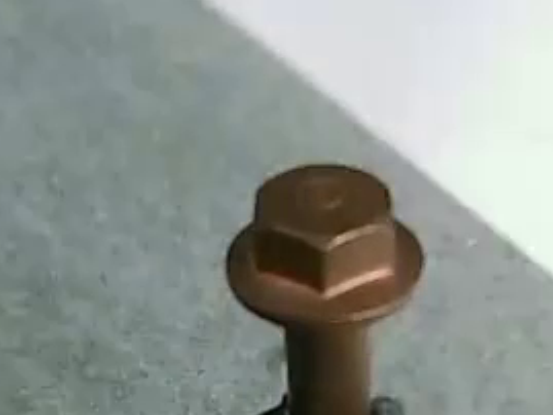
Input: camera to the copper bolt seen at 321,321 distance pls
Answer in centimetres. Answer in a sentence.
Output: Relative to the camera, the copper bolt seen at 321,321 sits at a depth of 9.9cm.
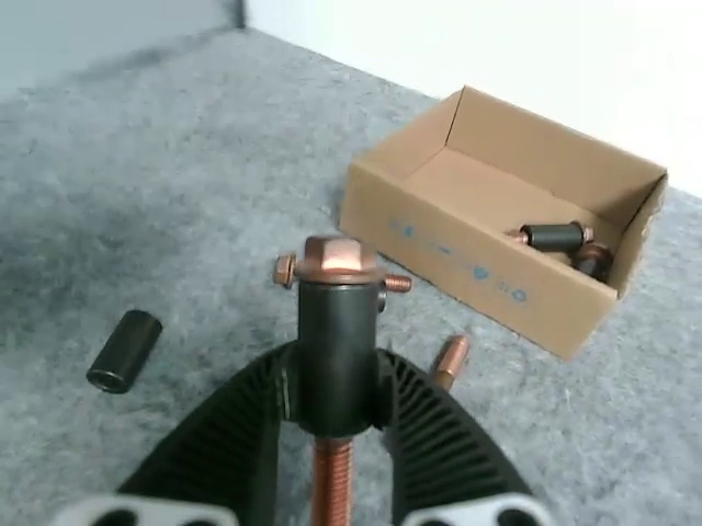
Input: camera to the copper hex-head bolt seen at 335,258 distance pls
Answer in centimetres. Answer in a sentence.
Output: Relative to the camera, the copper hex-head bolt seen at 335,258 sits at a depth of 10.4cm.
